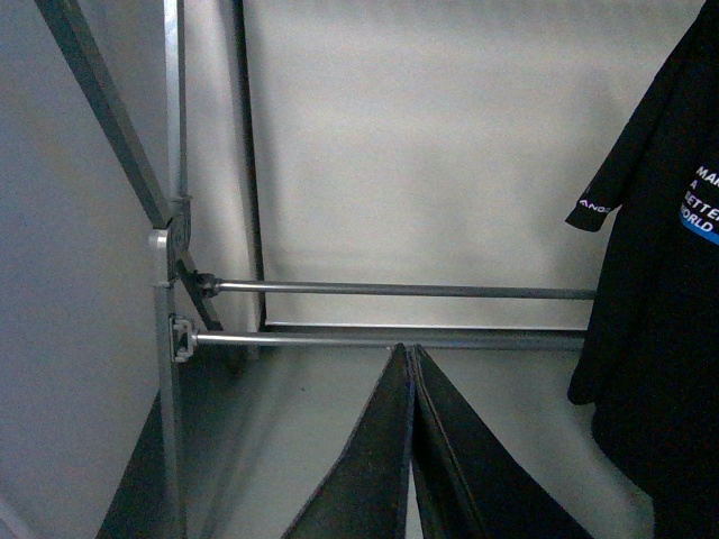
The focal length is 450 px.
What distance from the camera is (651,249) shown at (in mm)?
750

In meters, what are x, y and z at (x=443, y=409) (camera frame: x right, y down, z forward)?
(0.014, 0.023, 0.077)

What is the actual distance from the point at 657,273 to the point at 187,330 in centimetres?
86.5

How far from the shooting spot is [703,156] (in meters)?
0.657

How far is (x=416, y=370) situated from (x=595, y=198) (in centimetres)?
87.0

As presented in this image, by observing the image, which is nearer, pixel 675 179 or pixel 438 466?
pixel 438 466

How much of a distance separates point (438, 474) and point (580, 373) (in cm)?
98.4

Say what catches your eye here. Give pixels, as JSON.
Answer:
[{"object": "shirt", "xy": [663, 338]}]

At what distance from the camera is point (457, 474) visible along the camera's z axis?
65mm

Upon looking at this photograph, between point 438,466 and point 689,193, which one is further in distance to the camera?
point 689,193

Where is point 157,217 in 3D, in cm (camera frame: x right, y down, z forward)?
(-35.9, -10.5, 79.7)

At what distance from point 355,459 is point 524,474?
0.081 feet

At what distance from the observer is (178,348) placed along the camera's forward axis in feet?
2.864

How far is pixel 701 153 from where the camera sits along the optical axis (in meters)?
0.673

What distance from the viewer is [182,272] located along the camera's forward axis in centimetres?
94.0

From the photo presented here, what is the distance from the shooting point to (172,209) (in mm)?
871

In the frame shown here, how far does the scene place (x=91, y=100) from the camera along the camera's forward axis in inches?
22.49
